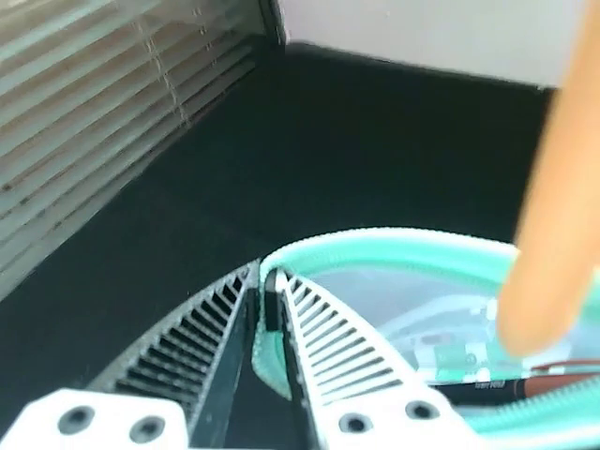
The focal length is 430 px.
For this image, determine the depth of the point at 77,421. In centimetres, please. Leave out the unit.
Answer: 6.9
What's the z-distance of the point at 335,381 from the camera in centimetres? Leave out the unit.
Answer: 8.3
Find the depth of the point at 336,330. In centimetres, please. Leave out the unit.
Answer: 9.5
